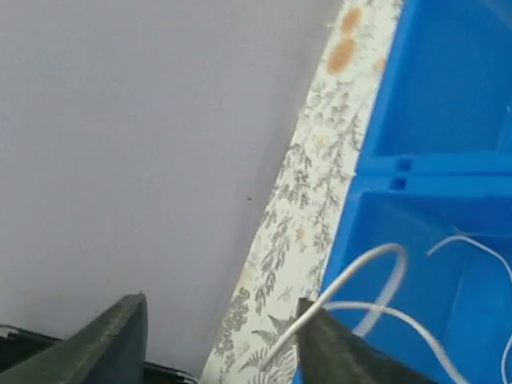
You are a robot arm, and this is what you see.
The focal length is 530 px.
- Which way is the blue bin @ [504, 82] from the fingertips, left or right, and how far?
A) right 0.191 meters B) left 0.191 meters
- A) right 0.191 meters
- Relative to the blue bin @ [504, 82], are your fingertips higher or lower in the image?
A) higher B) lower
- B) lower
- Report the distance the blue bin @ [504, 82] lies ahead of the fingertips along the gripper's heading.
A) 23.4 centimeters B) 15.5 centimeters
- A) 23.4 centimeters
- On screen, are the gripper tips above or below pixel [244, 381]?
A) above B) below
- A) above
